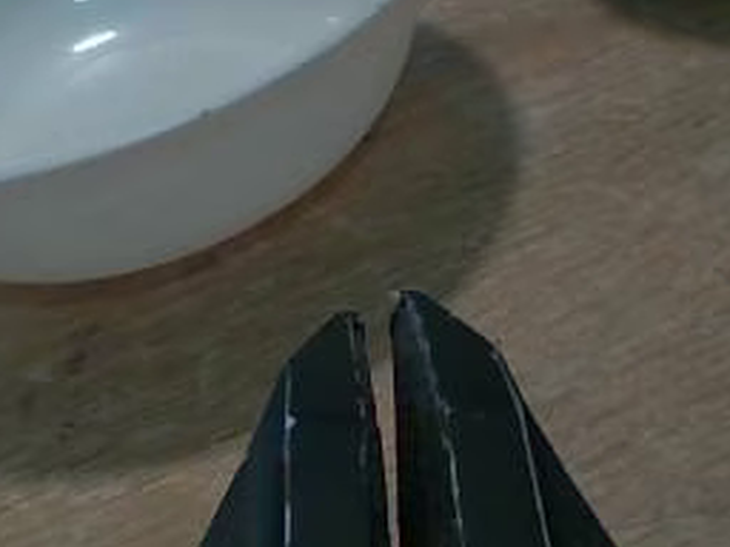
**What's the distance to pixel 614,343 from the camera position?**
19.3cm.

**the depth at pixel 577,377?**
18.8cm.

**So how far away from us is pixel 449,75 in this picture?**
26.5cm.

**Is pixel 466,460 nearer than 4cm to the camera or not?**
No.

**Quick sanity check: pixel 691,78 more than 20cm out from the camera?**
Yes.

